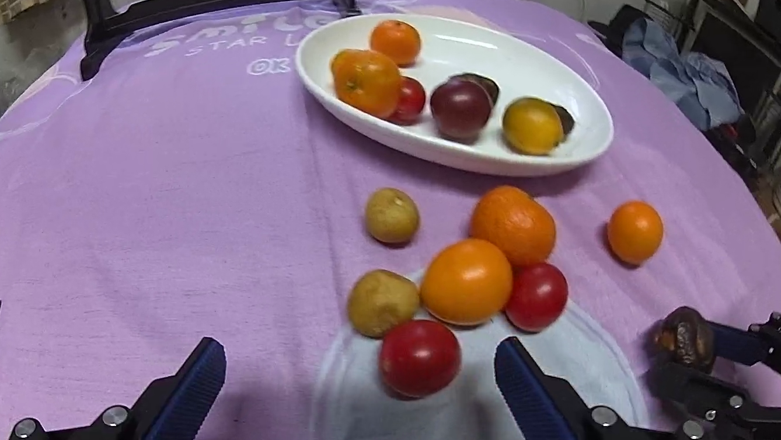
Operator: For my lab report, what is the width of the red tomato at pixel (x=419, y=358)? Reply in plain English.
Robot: Close to 3 cm.
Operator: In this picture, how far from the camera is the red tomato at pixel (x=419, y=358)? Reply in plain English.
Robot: Depth: 12 cm.
